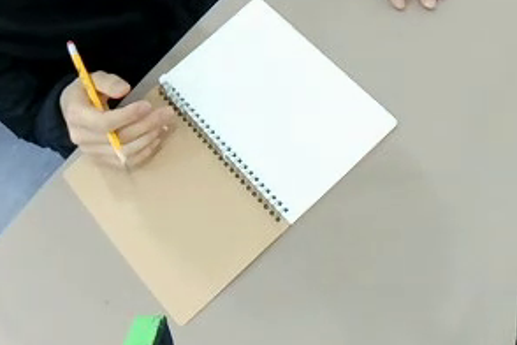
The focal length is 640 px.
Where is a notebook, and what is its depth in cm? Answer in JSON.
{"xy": [275, 124], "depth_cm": 61.4}
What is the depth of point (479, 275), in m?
0.53
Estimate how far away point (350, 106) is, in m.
0.61
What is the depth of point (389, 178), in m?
0.58
